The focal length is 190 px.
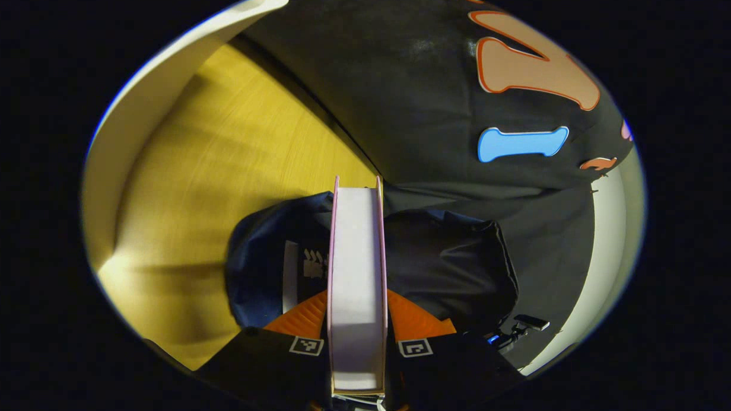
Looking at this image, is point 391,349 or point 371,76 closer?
point 391,349

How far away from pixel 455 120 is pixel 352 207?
0.340 meters

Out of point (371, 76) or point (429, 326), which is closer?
point (429, 326)

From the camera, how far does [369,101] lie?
31.4 cm

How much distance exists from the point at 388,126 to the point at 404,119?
4.6cm

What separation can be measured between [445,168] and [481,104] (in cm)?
31.1

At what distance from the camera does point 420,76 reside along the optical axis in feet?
0.751

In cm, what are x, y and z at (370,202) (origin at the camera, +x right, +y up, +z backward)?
(0.4, 0.3, -14.0)

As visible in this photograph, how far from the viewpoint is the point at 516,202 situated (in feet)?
2.204

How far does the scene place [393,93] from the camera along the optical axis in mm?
283

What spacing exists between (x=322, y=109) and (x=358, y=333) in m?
0.477

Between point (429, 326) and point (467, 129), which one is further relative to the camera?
point (467, 129)

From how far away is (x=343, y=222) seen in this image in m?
0.132

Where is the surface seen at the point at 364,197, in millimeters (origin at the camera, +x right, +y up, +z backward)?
(-1, 7, -143)

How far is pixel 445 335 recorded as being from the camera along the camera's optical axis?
0.205ft

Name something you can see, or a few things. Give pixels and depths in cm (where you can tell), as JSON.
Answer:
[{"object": "dark blue schoolbag", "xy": [451, 264]}, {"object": "yellow wooden table", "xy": [219, 152]}, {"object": "pink-covered book", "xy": [356, 270], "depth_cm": 11.2}, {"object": "white shelf panel", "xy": [148, 92]}]

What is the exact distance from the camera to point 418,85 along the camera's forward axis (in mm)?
251

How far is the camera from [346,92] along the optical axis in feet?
0.977
